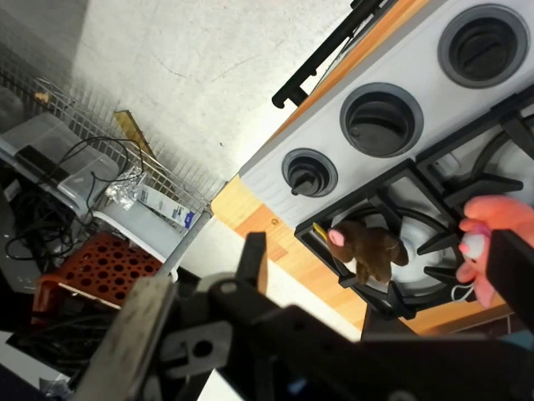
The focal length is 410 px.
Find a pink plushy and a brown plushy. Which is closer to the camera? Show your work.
Pink plushy: pixel (505, 216), depth ≈ 26.1 cm
Brown plushy: pixel (371, 251), depth ≈ 30.9 cm
Compare the depths: 26.1 < 30.9
Closer to the camera: pink plushy
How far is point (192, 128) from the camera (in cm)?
114.6
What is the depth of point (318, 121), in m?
0.315
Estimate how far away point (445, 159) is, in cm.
29.4
